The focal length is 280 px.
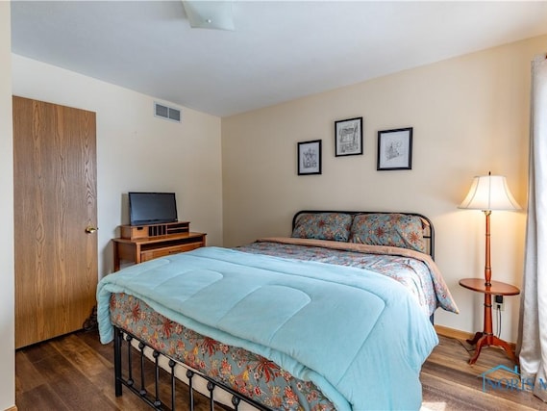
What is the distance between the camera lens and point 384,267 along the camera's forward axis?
1.87m

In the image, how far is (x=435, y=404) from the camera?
1.63 m

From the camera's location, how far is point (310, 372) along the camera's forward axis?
2.86 feet

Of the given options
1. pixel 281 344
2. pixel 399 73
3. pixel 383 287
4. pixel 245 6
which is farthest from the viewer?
pixel 399 73

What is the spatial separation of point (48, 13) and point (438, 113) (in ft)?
10.3

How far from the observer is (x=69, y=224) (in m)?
2.60

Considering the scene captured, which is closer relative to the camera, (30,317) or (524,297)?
(524,297)

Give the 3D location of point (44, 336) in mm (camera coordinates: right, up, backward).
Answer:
(-1936, -1107, -2428)

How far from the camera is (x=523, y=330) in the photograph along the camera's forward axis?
1.90 metres

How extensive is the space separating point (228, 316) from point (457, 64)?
9.26 feet

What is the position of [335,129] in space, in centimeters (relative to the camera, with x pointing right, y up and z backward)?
(71, 86, -320)

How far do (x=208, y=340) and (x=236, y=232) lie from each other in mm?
3043

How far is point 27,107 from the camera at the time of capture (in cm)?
234

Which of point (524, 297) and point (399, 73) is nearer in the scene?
point (524, 297)

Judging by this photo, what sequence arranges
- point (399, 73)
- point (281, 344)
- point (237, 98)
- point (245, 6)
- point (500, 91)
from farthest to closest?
point (237, 98)
point (399, 73)
point (500, 91)
point (245, 6)
point (281, 344)

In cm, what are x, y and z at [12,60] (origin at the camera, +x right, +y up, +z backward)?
(-220, 122, -242)

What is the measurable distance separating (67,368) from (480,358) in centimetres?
303

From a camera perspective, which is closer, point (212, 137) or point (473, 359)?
point (473, 359)

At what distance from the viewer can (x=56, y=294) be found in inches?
98.5

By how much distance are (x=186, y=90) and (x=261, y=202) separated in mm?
1652

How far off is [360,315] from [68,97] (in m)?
3.20

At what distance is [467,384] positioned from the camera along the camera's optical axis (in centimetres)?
180

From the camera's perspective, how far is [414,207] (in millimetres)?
2716
